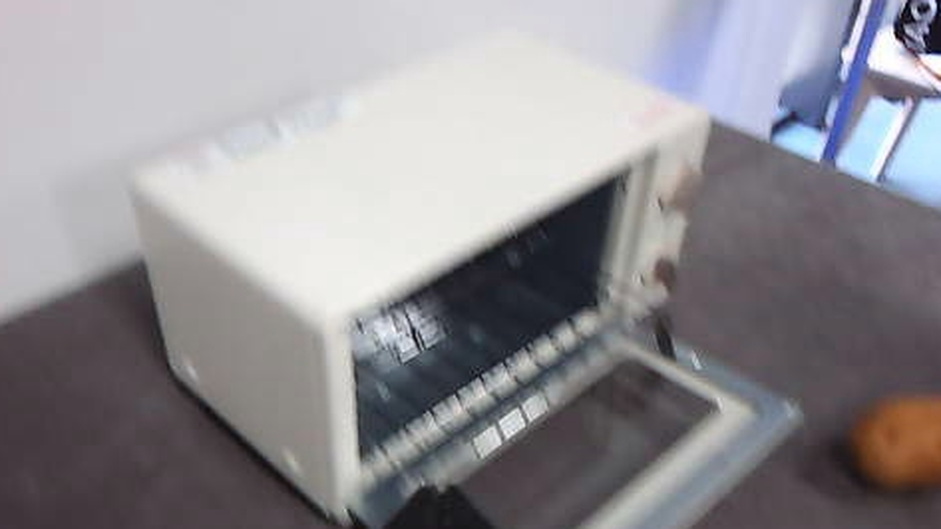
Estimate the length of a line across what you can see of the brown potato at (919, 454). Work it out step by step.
Real span ≈ 6.6 cm
Opposite edges: (919, 394), (919, 490)
Apparent span = 490 − 394 = 96 px
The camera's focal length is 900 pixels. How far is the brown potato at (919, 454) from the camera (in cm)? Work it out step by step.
Distance from the camera = focal length × real span / apparent span = 900 × 6.6 / 96 = 61.9 cm
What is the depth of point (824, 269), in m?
0.85
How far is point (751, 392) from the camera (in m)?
0.66
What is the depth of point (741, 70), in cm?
156.1
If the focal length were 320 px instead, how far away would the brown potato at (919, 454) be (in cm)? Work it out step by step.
Distance from the camera = focal length × real span / apparent span = 320 × 6.6 / 96 = 22.0 cm
